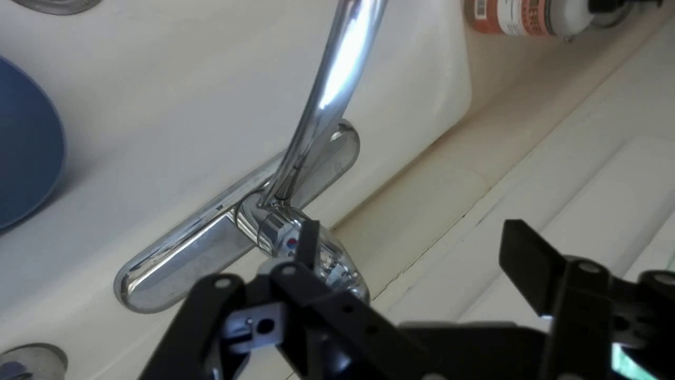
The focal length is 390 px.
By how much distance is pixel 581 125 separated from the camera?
46.9 cm

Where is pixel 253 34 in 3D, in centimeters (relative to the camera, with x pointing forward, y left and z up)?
(44.9, 10.0, 18.2)

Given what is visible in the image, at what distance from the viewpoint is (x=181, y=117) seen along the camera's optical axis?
1.343ft

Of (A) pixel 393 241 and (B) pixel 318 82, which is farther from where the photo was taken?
(A) pixel 393 241

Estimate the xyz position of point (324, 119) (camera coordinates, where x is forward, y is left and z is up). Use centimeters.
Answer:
(23.7, 1.0, 4.4)

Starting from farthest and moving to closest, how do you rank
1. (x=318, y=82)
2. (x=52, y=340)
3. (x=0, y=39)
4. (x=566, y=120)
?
(x=566, y=120), (x=0, y=39), (x=52, y=340), (x=318, y=82)

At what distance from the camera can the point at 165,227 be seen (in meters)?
0.32

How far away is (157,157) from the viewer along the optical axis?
0.38 m

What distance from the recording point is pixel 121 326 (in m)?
0.32

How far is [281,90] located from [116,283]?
24.4 centimetres

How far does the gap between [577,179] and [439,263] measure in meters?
0.18

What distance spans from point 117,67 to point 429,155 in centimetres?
35.5

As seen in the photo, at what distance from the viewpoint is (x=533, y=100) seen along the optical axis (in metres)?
0.50

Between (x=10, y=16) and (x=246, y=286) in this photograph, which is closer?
(x=246, y=286)

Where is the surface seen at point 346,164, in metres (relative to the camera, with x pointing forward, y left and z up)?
(0.391, -0.006, 0.027)

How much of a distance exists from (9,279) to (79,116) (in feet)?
0.55

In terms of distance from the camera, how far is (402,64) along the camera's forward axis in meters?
0.40

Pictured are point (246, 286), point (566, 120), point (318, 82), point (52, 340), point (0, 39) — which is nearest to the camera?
point (246, 286)

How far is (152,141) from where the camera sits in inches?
15.49

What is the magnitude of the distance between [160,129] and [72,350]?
0.21 meters

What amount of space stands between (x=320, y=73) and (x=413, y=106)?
0.742 ft

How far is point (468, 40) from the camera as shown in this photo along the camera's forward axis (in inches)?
17.41

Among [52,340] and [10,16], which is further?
[10,16]
